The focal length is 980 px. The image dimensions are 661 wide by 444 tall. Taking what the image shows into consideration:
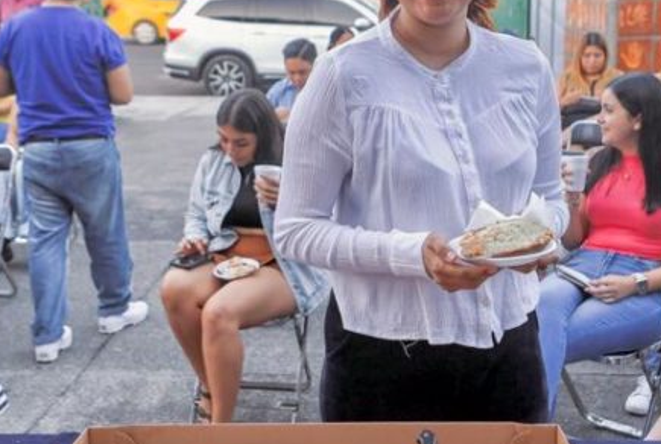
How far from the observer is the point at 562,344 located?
11.8 feet

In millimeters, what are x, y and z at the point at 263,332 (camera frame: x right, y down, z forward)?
(-373, 618, 5491)

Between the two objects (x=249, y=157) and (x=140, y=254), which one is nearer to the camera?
(x=249, y=157)

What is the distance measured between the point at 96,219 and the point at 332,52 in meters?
3.56

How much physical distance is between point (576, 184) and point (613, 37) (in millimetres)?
4815

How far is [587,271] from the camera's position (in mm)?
3935

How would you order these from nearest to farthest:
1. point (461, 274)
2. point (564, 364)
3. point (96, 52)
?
point (461, 274)
point (564, 364)
point (96, 52)

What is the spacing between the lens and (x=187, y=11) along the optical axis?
633 inches

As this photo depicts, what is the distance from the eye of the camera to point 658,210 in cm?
386

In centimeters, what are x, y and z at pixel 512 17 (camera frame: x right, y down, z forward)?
(248, -278, 1328)

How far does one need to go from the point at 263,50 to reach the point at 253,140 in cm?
1200

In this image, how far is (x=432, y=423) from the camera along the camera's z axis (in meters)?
1.66

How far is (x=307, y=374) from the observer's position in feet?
14.6

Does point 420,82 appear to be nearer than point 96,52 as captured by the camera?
Yes

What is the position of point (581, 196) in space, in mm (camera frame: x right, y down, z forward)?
(1056, -105, 4099)

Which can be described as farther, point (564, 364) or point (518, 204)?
point (564, 364)

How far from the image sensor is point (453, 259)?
1631mm

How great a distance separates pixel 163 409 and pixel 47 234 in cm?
121

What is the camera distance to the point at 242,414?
435 cm

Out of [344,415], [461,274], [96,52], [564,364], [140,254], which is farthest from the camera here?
[140,254]

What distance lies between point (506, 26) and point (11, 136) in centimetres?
746

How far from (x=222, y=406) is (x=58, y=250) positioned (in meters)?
1.60

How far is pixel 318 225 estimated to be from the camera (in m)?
1.82
